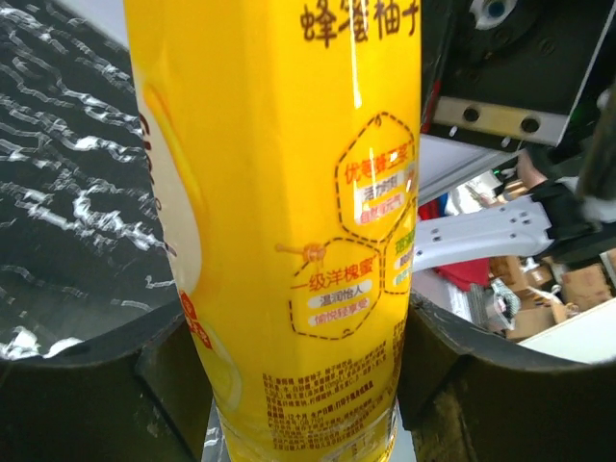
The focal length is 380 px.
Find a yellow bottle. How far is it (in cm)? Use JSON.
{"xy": [279, 106], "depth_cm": 5.6}
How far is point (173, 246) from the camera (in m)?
0.077
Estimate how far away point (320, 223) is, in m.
0.065
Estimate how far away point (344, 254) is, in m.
0.068
